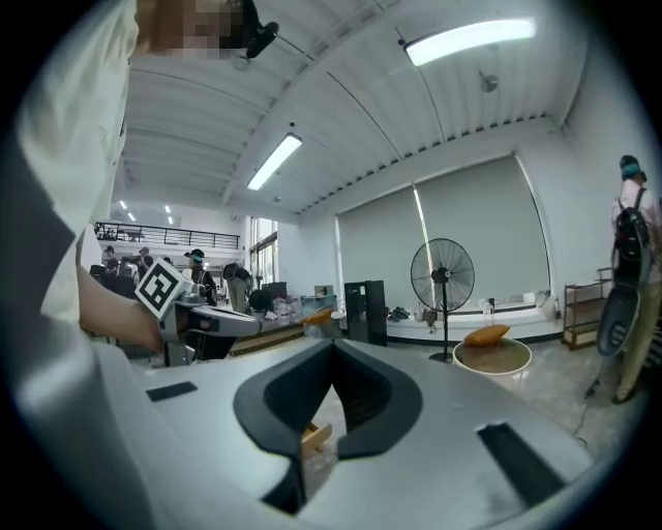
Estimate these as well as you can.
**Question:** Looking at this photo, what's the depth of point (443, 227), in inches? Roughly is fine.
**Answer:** Approximately 84 inches

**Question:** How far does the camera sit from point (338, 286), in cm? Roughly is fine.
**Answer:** Approximately 336 centimeters

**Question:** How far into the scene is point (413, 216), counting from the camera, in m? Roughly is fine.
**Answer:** Approximately 2.47 meters

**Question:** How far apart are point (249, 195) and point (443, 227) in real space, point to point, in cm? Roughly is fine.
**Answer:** Approximately 375 centimeters

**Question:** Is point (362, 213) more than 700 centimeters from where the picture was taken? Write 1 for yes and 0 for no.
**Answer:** 0

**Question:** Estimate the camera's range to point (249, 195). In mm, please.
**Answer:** Approximately 3006 millimeters

